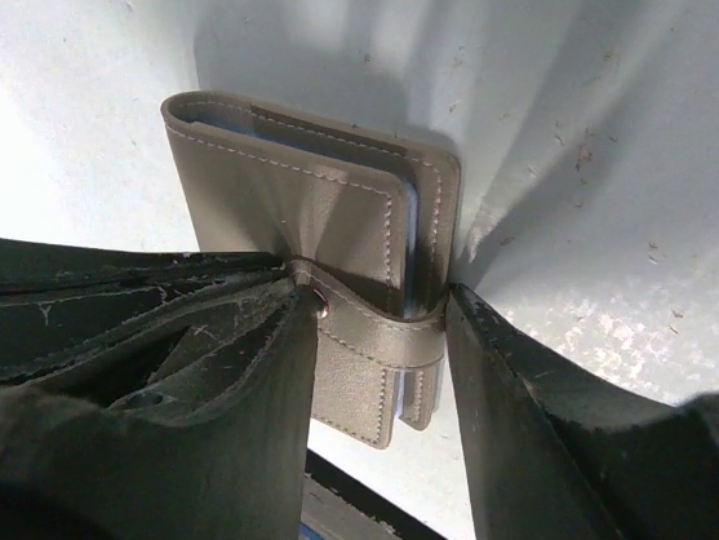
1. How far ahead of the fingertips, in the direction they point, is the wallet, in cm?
0.6
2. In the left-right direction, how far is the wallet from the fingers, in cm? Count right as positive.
-1.7
